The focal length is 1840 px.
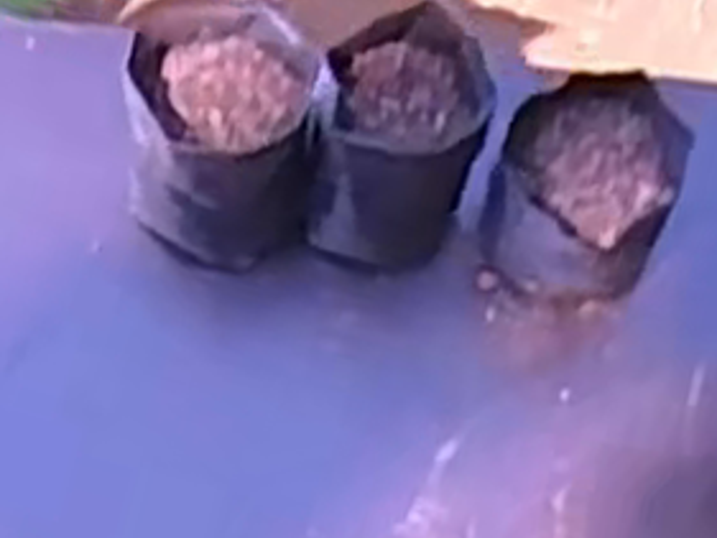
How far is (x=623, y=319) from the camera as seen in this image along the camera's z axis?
0.68 meters

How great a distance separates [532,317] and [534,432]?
0.152 feet

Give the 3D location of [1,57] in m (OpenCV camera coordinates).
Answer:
(-0.136, -0.081, 0.698)

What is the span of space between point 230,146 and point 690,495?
202 millimetres

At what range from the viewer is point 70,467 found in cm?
63.7

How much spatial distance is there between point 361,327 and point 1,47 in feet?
0.58

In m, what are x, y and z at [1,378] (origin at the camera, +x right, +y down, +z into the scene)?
(-0.126, 0.039, 0.644)

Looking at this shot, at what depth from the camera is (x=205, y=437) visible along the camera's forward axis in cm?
64.5

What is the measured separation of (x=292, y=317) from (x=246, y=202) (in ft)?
0.19

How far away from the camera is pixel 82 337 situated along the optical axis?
0.65 meters

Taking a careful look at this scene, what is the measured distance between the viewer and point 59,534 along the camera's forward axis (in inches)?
24.72

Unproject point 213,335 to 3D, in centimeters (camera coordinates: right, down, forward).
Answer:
(-5.2, 2.4, 66.1)

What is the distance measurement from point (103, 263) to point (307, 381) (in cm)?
8.6

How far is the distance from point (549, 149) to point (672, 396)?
10.3 centimetres

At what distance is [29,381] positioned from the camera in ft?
2.11

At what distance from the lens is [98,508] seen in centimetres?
63.2

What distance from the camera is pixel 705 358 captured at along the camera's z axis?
2.209 feet

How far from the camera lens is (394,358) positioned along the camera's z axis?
66.8cm
